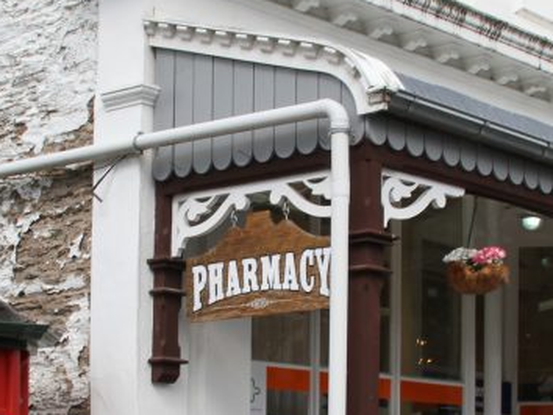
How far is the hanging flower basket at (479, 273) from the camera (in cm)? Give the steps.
Opposite edges: (444, 269), (509, 269)
Real size ≈ 38.5 cm
Size in pixels = 509 - 444 = 65 px
Focal length ≈ 1490 px
Depth = focal length × real size / size in pixels = 1490 × 38.5 / 65 = 882.5 cm
